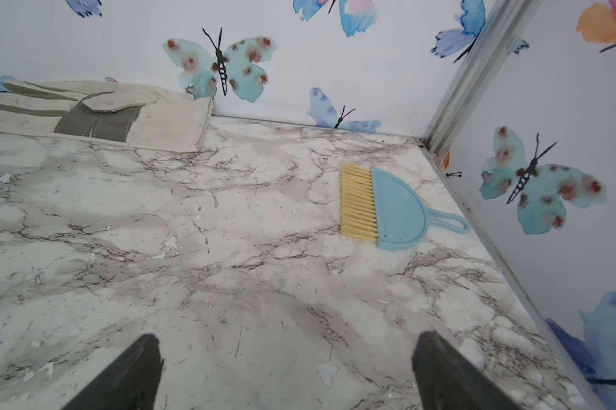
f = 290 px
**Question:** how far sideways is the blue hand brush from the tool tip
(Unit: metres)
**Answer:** right by 0.122

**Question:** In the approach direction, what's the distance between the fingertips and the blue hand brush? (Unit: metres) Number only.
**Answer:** 0.224

